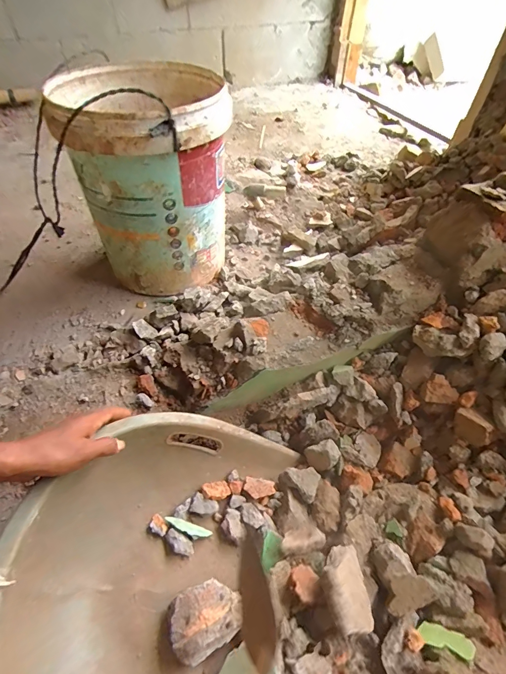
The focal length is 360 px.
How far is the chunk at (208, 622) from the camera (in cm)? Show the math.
Opposite edges: (203, 581), (203, 661)
True span ≈ 10.5 cm
Span in the image = 661 − 581 = 80 px
Depth = focal length × true span / span in the image = 360 × 10.5 / 80 = 47.2 cm
